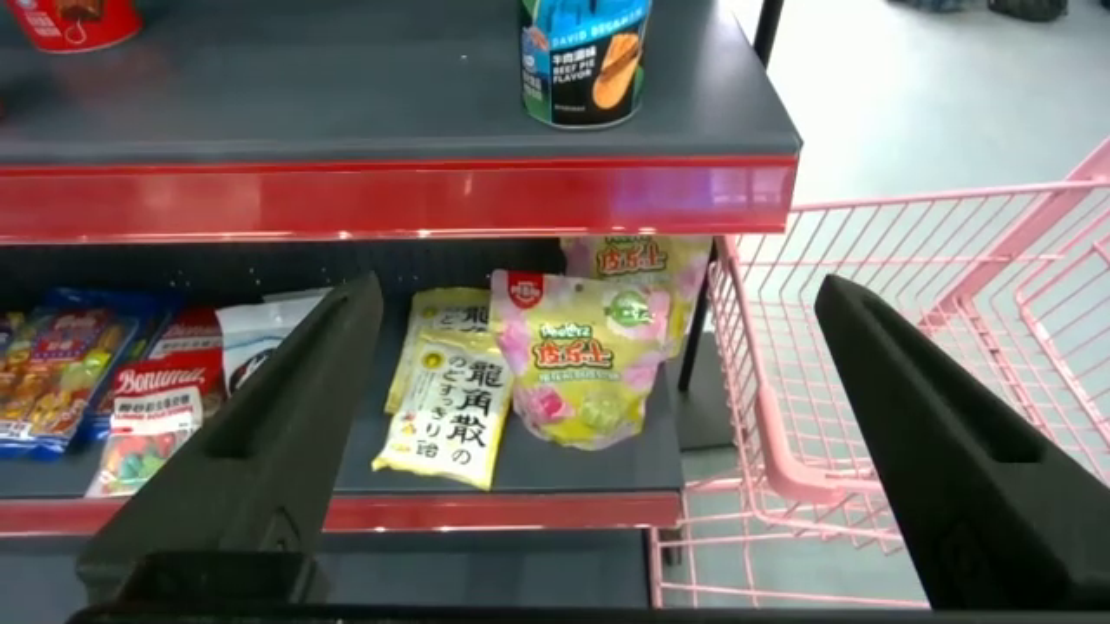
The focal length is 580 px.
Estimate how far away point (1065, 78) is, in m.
2.198
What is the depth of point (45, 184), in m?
0.305
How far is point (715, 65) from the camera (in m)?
0.350
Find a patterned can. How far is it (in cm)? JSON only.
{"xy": [587, 59], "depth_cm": 27.7}
